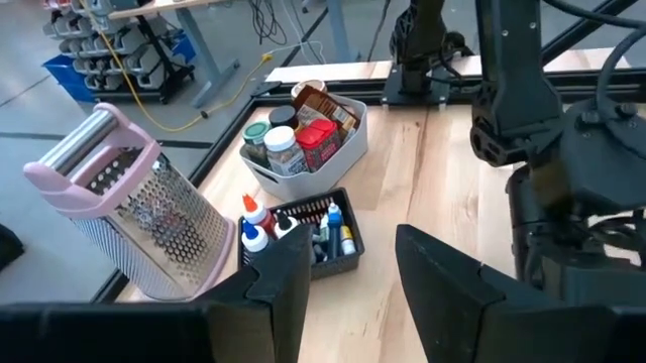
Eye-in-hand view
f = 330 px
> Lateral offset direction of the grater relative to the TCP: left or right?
left
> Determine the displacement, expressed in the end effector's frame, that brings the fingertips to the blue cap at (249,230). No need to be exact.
10 centimeters left, 12 centimeters down, 23 centimeters forward
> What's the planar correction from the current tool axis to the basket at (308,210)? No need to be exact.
4 centimeters left, 14 centimeters down
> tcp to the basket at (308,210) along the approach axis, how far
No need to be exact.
33 centimeters
